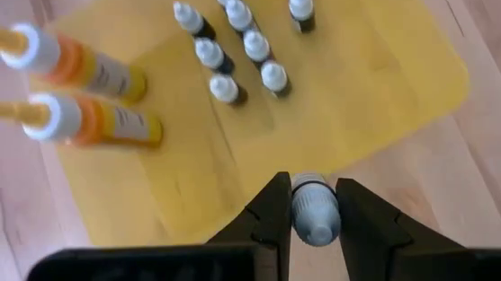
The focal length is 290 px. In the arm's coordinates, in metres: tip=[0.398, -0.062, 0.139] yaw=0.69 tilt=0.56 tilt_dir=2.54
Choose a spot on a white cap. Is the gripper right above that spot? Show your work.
White cap: at (39, 58)
Where the gripper would land: (317, 187)
Error right in the picture ≈ -0.166 m
Error up in the picture ≈ 0.076 m
Picture right, in the arm's axes = (cos(yaw), sin(yaw)) = (cos(0.69), sin(0.69)) = (0.771, 0.637)
Picture up, in the arm's axes = (-sin(yaw), cos(yaw)) = (-0.637, 0.771)
Move = error right × picture right + error up × picture up = -0.166 × (0.771, 0.637) + 0.076 × (-0.637, 0.771) = (-0.176, -0.047) m
Goal = tip + move = (0.398, -0.062) + (-0.176, -0.047) = (0.222, -0.109) m
Distance to move = √((-0.176)² + (-0.047)²) = 0.182 m
Lined up (within 0.02 m)? 0.182 ≥ 0.02, so no
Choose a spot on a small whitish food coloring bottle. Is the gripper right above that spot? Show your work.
Small whitish food coloring bottle: at (214, 58)
Where the gripper would land: (317, 187)
Error right in the picture ≈ -0.082 m
Error up in the picture ≈ 0.097 m
Picture right, in the arm's axes = (cos(yaw), sin(yaw)) = (cos(0.69), sin(0.69)) = (0.771, 0.637)
Picture up, in the arm's axes = (-sin(yaw), cos(yaw)) = (-0.637, 0.771)
Move = error right × picture right + error up × picture up = -0.082 × (0.771, 0.637) + 0.097 × (-0.637, 0.771) = (-0.125, 0.023) m
Goal = tip + move = (0.398, -0.062) + (-0.125, 0.023) = (0.273, -0.039) m
Distance to move = √((-0.125)² + 0.023²) = 0.127 m
Lined up (within 0.02 m)? 0.127 ≥ 0.02, so no
